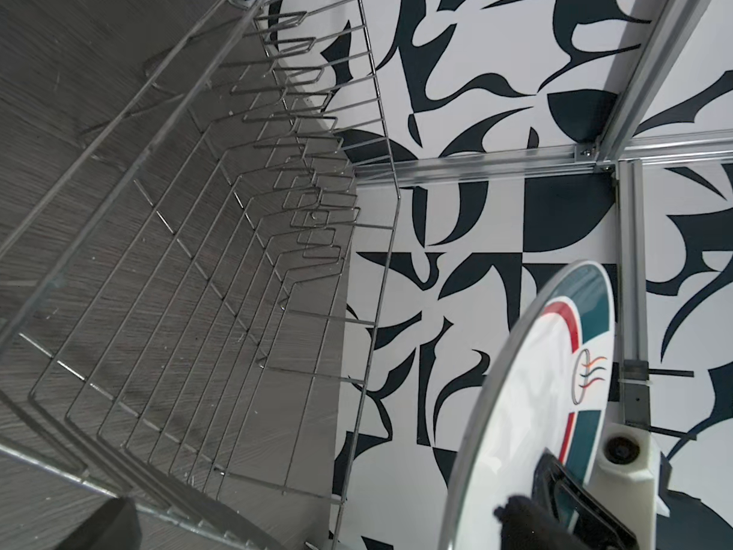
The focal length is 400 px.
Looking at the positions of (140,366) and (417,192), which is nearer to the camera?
(140,366)

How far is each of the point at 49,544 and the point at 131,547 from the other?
210 mm

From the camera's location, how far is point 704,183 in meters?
0.697

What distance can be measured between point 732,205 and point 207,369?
77.8 cm

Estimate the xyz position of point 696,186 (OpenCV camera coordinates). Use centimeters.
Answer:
(49.9, -12.6, 69.9)

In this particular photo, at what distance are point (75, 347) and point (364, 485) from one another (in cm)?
62.0

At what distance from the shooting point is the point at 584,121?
26.49 inches

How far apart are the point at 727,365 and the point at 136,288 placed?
0.776 m

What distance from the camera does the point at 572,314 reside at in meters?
0.212

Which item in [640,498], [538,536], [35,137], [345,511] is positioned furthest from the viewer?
[345,511]

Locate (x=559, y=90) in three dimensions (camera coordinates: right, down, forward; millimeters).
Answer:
(260, -237, 607)

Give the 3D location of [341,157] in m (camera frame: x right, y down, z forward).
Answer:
(-0.050, -0.201, 0.745)

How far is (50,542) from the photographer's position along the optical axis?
0.705 ft

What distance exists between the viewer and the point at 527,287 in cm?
73.0

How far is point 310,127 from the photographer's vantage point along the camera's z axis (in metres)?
0.588

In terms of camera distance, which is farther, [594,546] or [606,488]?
[606,488]

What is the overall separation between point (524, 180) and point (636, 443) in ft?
1.802

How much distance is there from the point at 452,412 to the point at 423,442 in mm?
72

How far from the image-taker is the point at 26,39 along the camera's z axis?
20.6 cm

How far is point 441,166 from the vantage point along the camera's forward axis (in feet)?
2.592

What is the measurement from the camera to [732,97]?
1.985 ft

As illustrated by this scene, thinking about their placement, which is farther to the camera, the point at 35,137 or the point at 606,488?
the point at 606,488

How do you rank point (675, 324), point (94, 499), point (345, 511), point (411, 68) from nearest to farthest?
1. point (94, 499)
2. point (411, 68)
3. point (675, 324)
4. point (345, 511)
